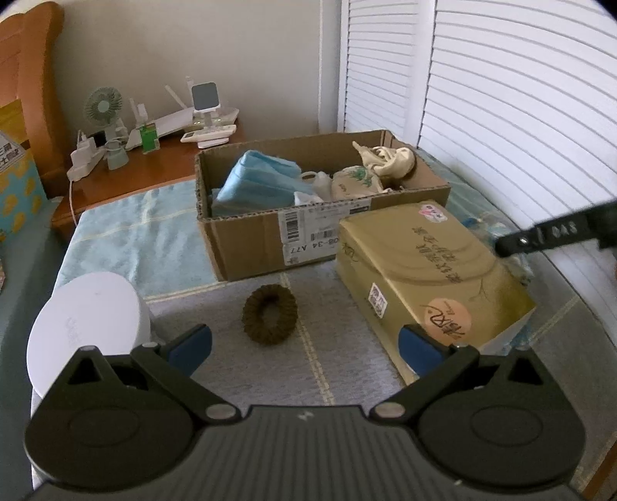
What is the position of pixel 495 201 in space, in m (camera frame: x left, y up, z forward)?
(-0.279, 0.085, 0.348)

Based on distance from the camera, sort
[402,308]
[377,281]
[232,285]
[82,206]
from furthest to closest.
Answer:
[82,206] → [232,285] → [377,281] → [402,308]

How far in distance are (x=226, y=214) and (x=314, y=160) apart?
142mm

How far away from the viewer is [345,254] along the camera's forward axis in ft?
0.72

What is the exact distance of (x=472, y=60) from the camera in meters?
0.29

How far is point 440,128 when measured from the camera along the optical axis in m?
0.42

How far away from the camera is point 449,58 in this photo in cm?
33.3

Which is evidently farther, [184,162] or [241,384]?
[184,162]

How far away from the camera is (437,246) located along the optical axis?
7.28 inches

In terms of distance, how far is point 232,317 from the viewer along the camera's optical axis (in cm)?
21.9

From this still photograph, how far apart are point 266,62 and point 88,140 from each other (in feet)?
1.85

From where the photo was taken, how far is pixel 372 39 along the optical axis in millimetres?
553

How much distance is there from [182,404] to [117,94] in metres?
0.72

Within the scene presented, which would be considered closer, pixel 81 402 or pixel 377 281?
pixel 81 402

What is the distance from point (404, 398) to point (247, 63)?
3.029 ft

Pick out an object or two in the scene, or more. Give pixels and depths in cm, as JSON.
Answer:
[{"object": "dark brown scrunchie", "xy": [270, 313], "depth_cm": 21.3}, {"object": "tissue pack", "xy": [432, 269], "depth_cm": 16.9}, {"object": "cardboard box", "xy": [246, 238], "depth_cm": 21.2}, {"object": "wooden nightstand", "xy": [153, 169], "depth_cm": 54.2}, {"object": "white-lidded jar", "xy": [84, 324], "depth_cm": 13.0}]

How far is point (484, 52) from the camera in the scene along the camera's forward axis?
26.4 centimetres

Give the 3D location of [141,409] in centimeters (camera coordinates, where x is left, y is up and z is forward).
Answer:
(3.9, -3.6, 5.4)
